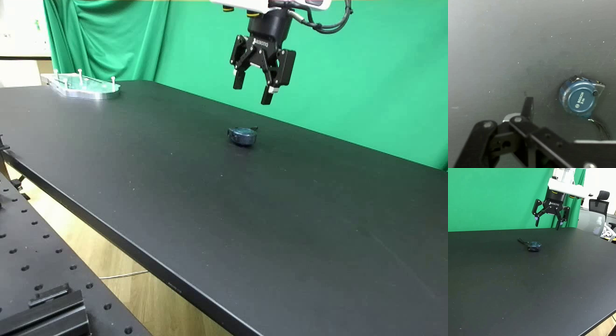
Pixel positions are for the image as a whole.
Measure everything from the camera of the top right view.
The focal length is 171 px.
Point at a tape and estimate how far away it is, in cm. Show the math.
Position in the image: (581, 97)
Opposite edges: (561, 86), (596, 103)
Apparent span = √((596 − 561)² + (103 − 86)²) = 39 px
True span ≈ 6.0 cm
Depth = focal length × true span ÷ apparent span = 171 × 6.0 ÷ 39 = 26.3 cm
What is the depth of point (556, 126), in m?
0.31
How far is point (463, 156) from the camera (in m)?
0.08
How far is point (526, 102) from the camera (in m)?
0.14
